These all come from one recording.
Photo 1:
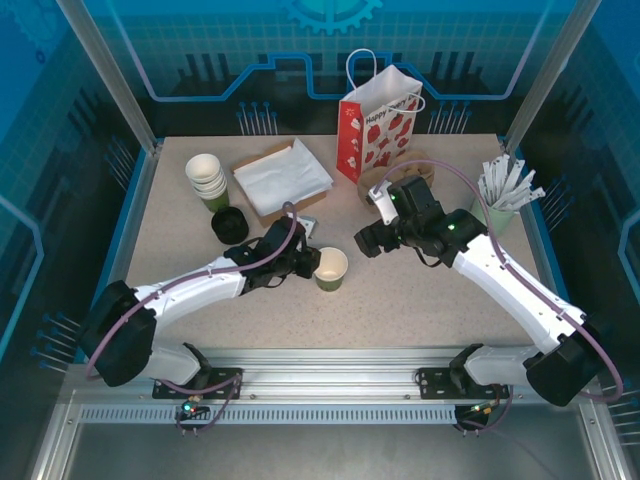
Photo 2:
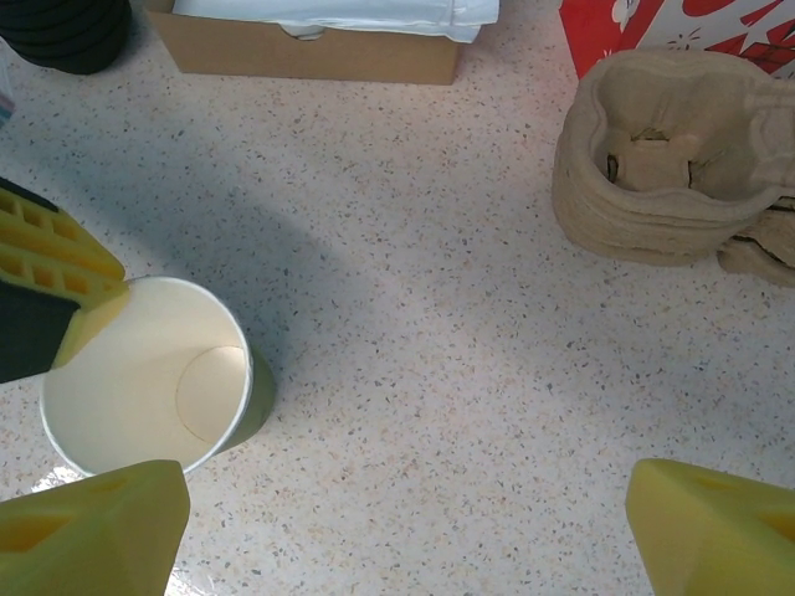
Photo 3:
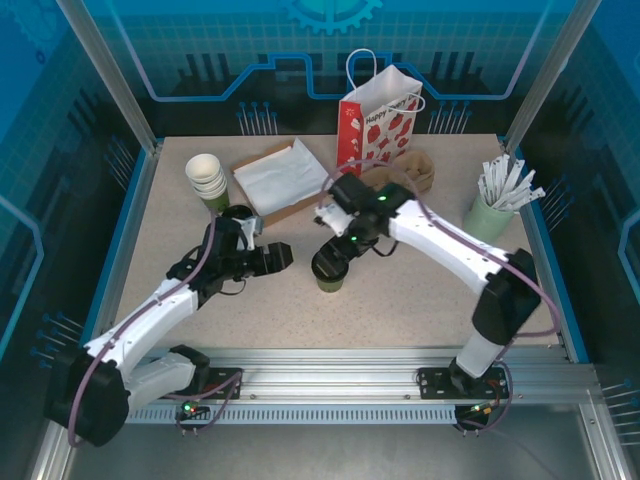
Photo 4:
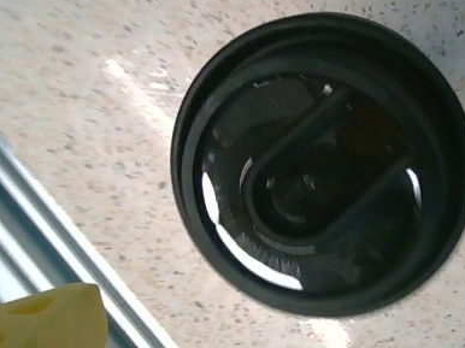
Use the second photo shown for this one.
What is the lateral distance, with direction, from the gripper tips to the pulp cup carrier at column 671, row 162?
I'd say 16.3 cm to the right.
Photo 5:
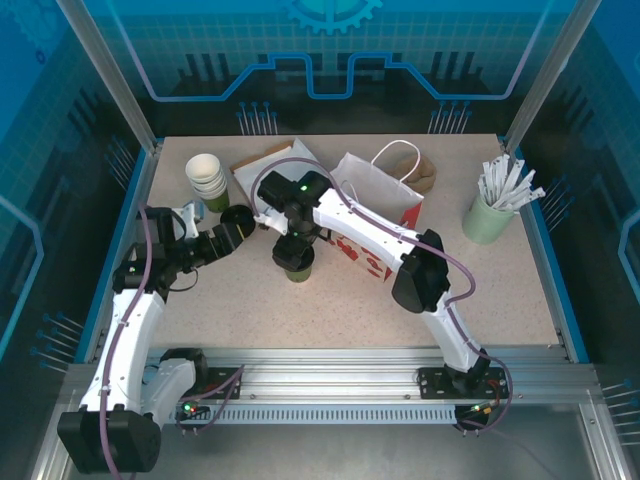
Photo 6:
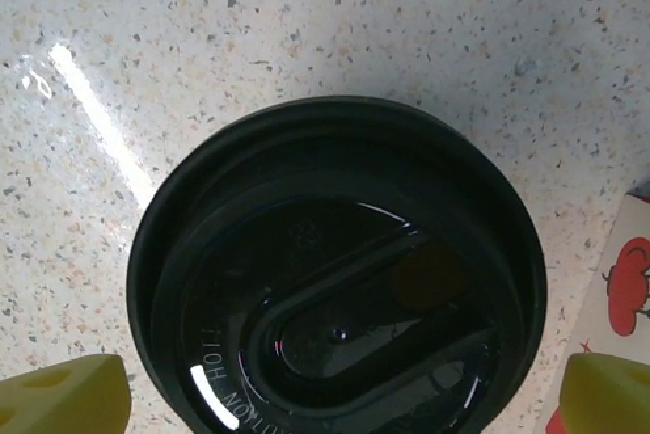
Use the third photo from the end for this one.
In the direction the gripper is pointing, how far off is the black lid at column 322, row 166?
Close to 3.9 cm.
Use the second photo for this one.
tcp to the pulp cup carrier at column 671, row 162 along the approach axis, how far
About 23.4 cm, forward only.
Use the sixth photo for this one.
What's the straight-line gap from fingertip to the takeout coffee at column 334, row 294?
Estimated at 1.5 cm.
